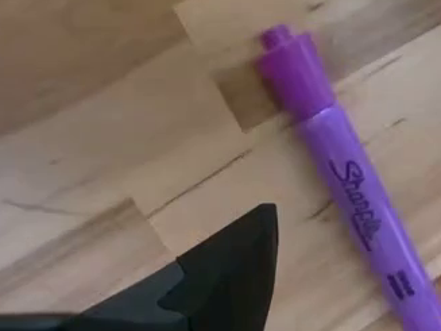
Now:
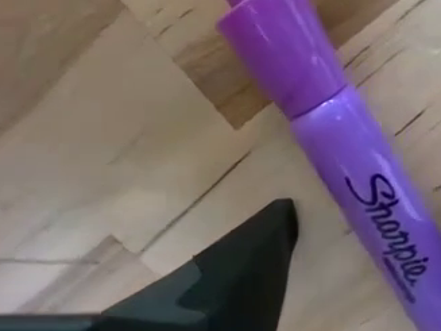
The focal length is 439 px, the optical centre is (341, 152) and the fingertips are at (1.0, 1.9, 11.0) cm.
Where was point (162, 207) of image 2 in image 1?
[176, 181]
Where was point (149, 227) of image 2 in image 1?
[161, 196]
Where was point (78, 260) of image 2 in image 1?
[97, 214]
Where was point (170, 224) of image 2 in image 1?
[178, 196]
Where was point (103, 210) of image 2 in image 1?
[128, 177]
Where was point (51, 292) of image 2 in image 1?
[67, 240]
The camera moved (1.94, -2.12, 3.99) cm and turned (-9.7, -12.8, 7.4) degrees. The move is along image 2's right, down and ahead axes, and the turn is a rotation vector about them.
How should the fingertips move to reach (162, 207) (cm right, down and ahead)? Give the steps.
Match in image 1: (176, 181)
Lens distortion: small
Without the rotation = (176, 181) rotated by (9.7, 12.8, -7.4) degrees = (281, 121)
Parallax in x = 281 − 162 = 119 px
Pixels from centre = 281 − 341 = -60 px
Depth = (focal length × move right − pixels from centre × move ahead) / parallax = (439 × 1.94 − (-60) × 3.99) / 119 = (851.66 − (-239.4)) / 119 = 1091.06 / 119 = 9.2 cm
Right of the camera = (x − centre x) × depth / focal length = (162 − 341) × 9.2 / 439 = -3.8 cm
Down from the camera = (y − centre y) × depth / focal length = (207 − 152) × 9.2 / 439 = 1.2 cm
From the fingertips = (right, down, depth) − fingertips = (-3.8, 1.2, 9.2) − (1.0, 1.9, 11.0) = (-4.8, -0.7, -1.8) cm
Between the fingers? maybe
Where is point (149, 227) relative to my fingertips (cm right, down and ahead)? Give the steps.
Match in image 1: (161, 196)
Lens distortion: small
Without the rotation = (161, 196) rotated by (9.7, 12.8, -7.4) degrees = (270, 136)
Parallax in x = 270 − 149 = 121 px
Pixels from centre = 270 − 341 = -71 px
Depth = (focal length × move right − pixels from centre × move ahead) / parallax = (439 × 1.94 − (-71) × 3.99) / 121 = (851.66 − (-283.29)) / 121 = 1134.95 / 121 = 9.4 cm
Right of the camera = (x − centre x) × depth / focal length = (149 − 341) × 9.4 / 439 = -4.1 cm
Down from the camera = (y − centre y) × depth / focal length = (227 − 152) × 9.4 / 439 = 1.6 cm
From the fingertips = (right, down, depth) − fingertips = (-4.1, 1.6, 9.4) − (1.0, 1.9, 11.0) = (-5.1, -0.3, -1.6) cm
Between the fingers? no
